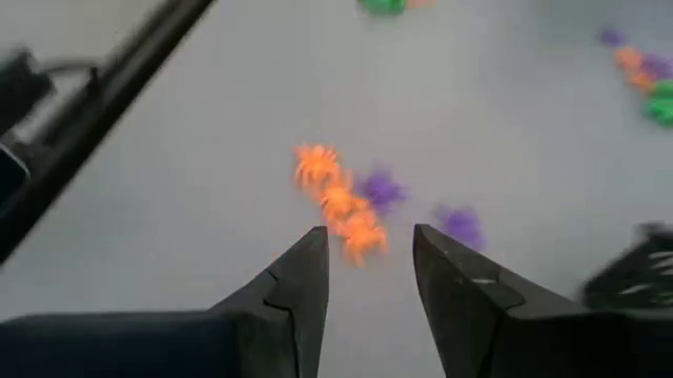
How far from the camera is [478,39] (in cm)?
30.0

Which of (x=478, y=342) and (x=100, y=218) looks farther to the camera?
(x=100, y=218)

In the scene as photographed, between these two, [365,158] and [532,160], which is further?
[532,160]

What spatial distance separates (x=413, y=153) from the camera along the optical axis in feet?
0.712

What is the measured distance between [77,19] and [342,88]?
0.563 ft

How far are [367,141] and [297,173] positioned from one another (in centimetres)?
5.2

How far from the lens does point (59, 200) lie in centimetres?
15.6

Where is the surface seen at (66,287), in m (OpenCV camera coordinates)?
(-0.111, 0.041, 0.139)

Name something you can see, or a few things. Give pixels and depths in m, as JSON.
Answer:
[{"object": "orange trinkets", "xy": [339, 202], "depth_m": 0.187}]

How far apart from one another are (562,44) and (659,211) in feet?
0.586

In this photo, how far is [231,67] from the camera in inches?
8.65

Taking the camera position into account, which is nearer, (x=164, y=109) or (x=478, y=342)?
(x=478, y=342)

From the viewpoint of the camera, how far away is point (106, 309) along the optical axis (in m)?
0.139

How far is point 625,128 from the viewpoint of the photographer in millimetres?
281

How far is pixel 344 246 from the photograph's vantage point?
0.574ft

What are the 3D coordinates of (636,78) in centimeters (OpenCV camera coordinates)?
(28.9, -10.4, 32.4)

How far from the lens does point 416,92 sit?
0.809 feet

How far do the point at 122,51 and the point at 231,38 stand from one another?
6.8cm
